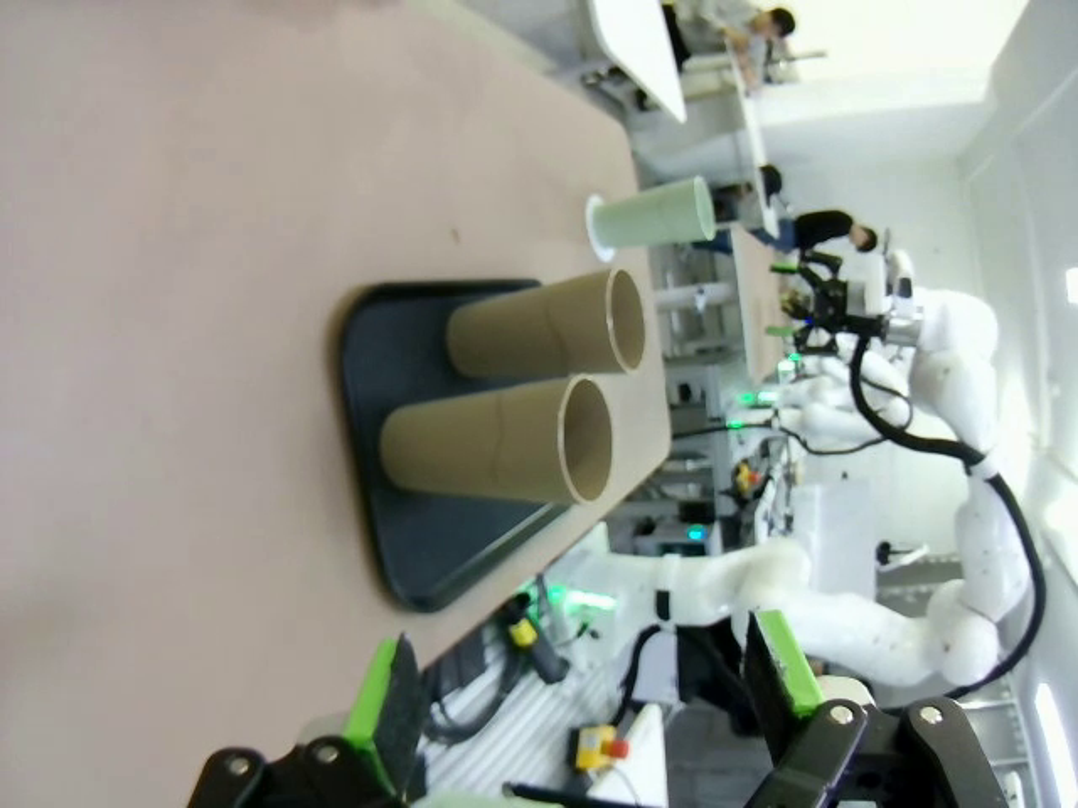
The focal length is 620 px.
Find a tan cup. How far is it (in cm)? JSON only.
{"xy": [529, 441], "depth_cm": 37.2}
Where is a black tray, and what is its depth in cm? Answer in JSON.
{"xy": [435, 542], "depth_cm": 50.1}
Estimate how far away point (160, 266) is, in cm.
29.7
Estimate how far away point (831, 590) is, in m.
2.125
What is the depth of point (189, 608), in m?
0.301
